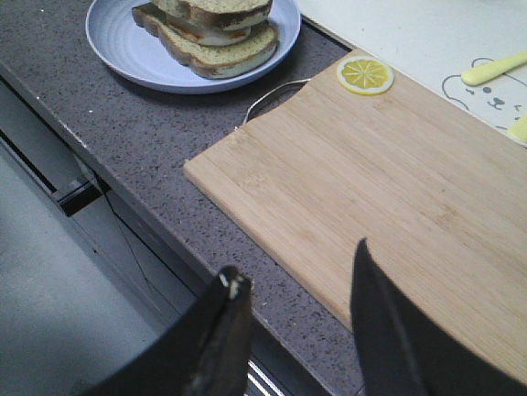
Q1. Do I correct left or right to get aligned with the blue plate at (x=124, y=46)? Answer in a sentence.
A1. I'd say left.

Q2. Where does the sandwich at (x=206, y=13) sit laterally compared with the fingertips? Tell me briefly.
A2. Should be 8.5 centimetres left.

Q3. What distance is the sandwich at (x=206, y=13) from the camera at? Tell me briefly.
A3. About 42.7 centimetres.

Q4. If I'm looking through this camera, how far away is the blue plate? Tell me briefly.
A4. Estimated at 48.7 centimetres.

